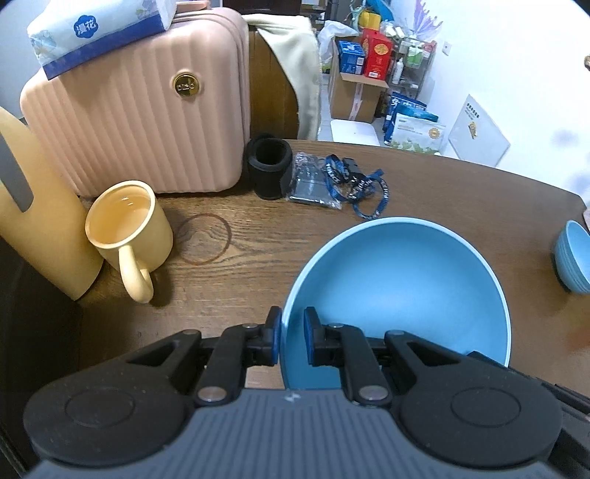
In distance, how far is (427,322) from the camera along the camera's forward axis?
0.181 m

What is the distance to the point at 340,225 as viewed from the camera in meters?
0.368

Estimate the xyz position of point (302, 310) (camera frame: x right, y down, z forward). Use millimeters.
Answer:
(4, 38, 155)

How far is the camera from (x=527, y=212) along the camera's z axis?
0.423 metres

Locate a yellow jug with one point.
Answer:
(33, 214)

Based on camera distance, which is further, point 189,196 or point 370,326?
point 189,196

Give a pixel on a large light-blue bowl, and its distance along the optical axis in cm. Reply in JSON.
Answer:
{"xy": [398, 287], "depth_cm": 18.6}

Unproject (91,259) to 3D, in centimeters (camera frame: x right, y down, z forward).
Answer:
(-25.7, 1.8, 27.9)

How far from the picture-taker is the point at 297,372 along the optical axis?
0.141 m

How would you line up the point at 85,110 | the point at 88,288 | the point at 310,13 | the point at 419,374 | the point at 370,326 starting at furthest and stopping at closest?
the point at 310,13 → the point at 88,288 → the point at 85,110 → the point at 370,326 → the point at 419,374

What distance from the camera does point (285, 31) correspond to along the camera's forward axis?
1.319 ft

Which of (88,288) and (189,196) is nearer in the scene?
(88,288)

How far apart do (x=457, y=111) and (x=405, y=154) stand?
3.998 feet

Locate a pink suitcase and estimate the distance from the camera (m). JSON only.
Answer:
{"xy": [140, 111], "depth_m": 0.238}

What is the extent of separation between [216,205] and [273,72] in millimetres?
298

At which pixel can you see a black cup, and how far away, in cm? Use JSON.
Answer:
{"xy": [268, 166], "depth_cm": 33.1}

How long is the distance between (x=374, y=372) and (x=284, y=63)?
0.527m

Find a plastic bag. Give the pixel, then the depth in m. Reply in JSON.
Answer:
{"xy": [308, 179], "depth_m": 0.392}

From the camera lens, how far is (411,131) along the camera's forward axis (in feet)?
4.625

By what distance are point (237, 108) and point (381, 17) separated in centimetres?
235.7

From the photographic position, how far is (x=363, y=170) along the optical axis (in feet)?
1.407

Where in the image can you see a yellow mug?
[127, 236]

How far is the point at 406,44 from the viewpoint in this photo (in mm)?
1294
